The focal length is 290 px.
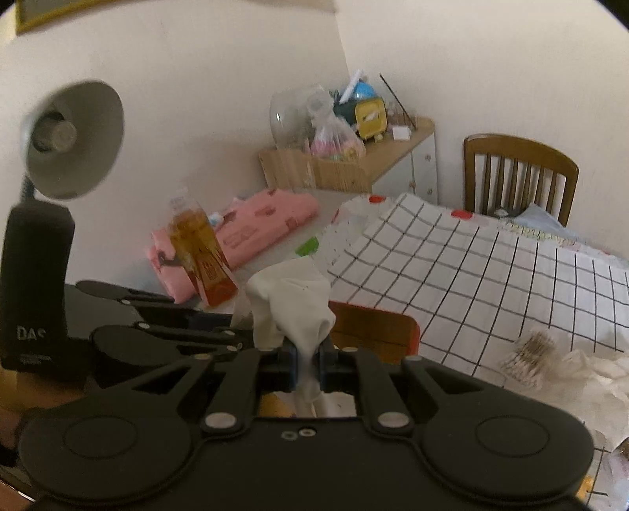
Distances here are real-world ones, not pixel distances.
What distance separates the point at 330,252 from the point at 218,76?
575mm

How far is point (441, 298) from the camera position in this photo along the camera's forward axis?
36.0 centimetres

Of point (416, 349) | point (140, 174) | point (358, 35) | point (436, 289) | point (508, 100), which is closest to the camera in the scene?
point (416, 349)

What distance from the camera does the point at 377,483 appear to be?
3.9cm

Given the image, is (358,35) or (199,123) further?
(358,35)

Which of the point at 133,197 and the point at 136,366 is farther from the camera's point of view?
the point at 133,197

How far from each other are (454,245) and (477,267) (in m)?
0.06

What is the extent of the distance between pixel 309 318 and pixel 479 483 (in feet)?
0.35

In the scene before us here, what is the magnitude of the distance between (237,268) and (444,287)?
355 millimetres

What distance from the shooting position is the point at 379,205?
0.59 m

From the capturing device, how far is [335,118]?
689mm

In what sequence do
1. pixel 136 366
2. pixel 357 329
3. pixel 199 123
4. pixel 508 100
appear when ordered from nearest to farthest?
1. pixel 136 366
2. pixel 357 329
3. pixel 199 123
4. pixel 508 100

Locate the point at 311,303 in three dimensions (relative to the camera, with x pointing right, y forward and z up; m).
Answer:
(0.001, 0.142, -0.017)

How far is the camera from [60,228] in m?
0.09

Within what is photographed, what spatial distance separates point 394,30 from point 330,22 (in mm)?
261

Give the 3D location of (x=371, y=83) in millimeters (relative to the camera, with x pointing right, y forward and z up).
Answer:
(252, 1007, 756)

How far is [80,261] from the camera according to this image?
1.624 feet

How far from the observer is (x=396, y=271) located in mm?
421

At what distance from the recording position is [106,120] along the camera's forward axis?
0.25m

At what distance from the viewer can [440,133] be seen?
987mm

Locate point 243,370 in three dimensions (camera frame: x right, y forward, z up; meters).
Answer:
(-0.019, 0.081, -0.030)

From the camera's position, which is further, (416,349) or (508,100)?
(508,100)

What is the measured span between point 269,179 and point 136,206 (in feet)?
1.28
